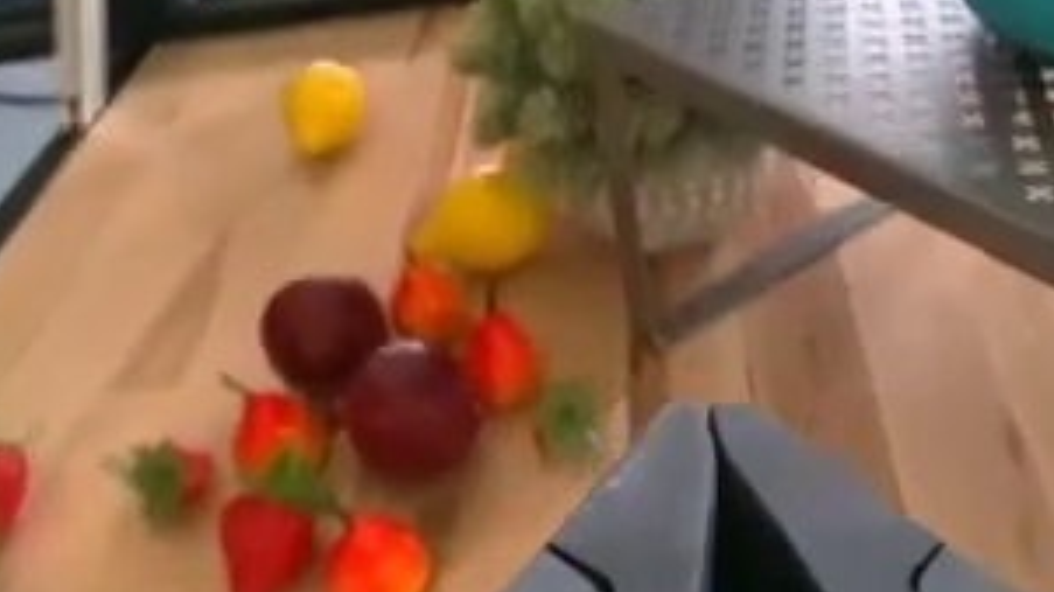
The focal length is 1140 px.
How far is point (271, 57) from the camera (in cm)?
70.4
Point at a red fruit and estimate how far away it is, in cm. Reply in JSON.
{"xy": [166, 471], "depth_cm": 39.2}
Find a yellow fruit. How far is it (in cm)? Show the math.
Pixel: (323, 103)
Endpoints: (325, 61), (325, 155)
Size in pixels = 155 - 61 = 94 px
True size: about 4.9 cm
Distance = focal length * true size / size in pixels = 1140 * 4.9 / 94 = 59.4 cm
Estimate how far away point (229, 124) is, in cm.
63.9
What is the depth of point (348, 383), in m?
0.423
